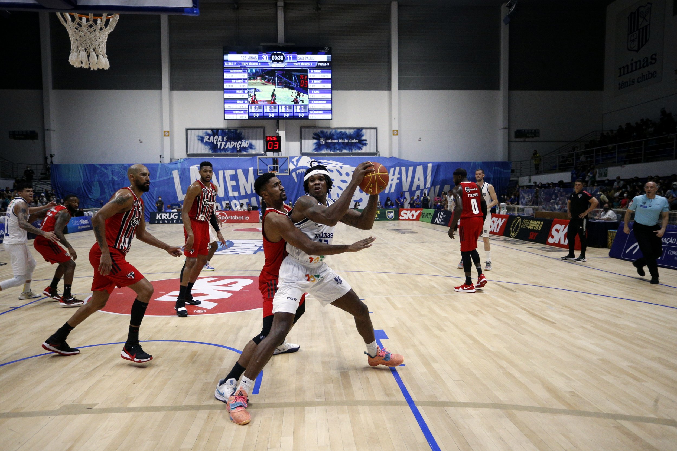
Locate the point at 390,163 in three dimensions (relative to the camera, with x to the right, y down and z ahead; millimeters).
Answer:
(3304, -3968, 26641)

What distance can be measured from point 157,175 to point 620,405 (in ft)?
86.4

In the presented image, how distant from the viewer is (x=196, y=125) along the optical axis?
27.8 metres

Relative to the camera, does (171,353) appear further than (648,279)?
No

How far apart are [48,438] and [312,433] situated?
1696mm

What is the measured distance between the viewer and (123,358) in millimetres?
3938

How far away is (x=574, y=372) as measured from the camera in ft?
12.1

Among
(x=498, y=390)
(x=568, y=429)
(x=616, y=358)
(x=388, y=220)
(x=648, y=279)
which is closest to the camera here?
(x=568, y=429)

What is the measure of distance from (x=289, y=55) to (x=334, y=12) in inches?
183

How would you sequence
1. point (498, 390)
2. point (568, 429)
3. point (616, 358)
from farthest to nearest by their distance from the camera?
point (616, 358), point (498, 390), point (568, 429)

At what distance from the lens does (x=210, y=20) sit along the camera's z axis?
27281 millimetres

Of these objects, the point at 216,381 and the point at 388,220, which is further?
the point at 388,220

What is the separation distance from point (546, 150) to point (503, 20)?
9244 mm

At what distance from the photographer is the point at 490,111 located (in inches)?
1139

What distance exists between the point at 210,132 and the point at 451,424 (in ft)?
90.4

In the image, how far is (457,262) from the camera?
9.95 m

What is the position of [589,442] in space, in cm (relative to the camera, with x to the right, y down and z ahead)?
(157, 136, 262)

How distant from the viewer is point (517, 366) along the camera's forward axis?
3809mm

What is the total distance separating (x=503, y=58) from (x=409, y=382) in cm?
2953

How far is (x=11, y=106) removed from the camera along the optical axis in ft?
89.7

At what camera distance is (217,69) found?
1089 inches

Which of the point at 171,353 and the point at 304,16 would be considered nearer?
the point at 171,353

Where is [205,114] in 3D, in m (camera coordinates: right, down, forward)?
(-8.86, -7.41, 27.83)
